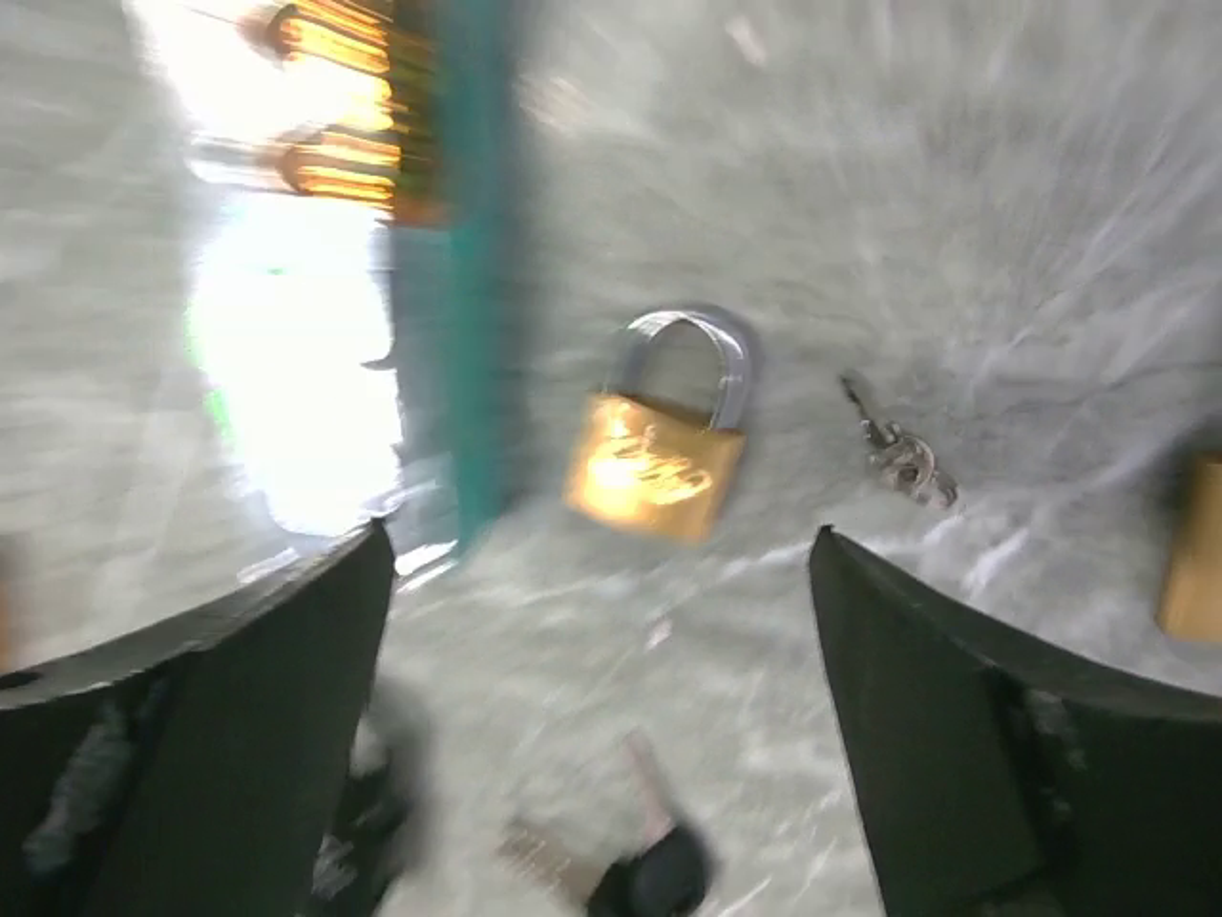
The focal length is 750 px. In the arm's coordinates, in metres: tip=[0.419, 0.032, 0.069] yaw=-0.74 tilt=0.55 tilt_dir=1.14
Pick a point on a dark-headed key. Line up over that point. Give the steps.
Dark-headed key: at (650, 875)
Spot straight below the gripper: (634, 477)
Error right in the image ~ 0.003 m
Error up in the image ~ -0.142 m
Image right, in the arm's axes = (cos(yaw), sin(yaw)) = (cos(-0.74), sin(-0.74)) = (0.738, -0.674)
Image up, in the arm's axes = (-sin(yaw), cos(yaw)) = (0.674, 0.738)
Move = error right * image right + error up * image up = 0.003 * (0.738, -0.674) + (-0.142) * (0.674, 0.738) = (-0.093, -0.107) m
Goal = tip + move = (0.419, 0.032) + (-0.093, -0.107) = (0.326, -0.075) m
Distance to move = sqrt((-0.093)**2 + (-0.107)**2) = 0.142 m
Already lined up (within 0.02 m)? 0.142 >= 0.02, so no
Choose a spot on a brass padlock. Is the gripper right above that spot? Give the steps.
Brass padlock: at (655, 436)
Spot straight below the gripper: (634, 477)
Error right in the image ~ 0.005 m
Error up in the image ~ 0.010 m
Image right, in the arm's axes = (cos(yaw), sin(yaw)) = (cos(-0.74), sin(-0.74)) = (0.738, -0.674)
Image up, in the arm's axes = (-sin(yaw), cos(yaw)) = (0.674, 0.738)
Move = error right * image right + error up * image up = 0.005 * (0.738, -0.674) + 0.010 * (0.674, 0.738) = (0.010, 0.004) m
Goal = tip + move = (0.419, 0.032) + (0.010, 0.004) = (0.429, 0.036) m
Distance to move = sqrt(0.010**2 + 0.004**2) = 0.011 m
Lined up (within 0.02 m)? 0.011 < 0.02, so yes
